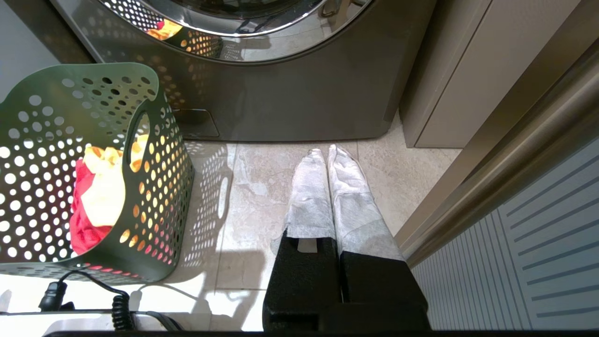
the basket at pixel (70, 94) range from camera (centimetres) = 62
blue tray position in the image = No blue tray in this image
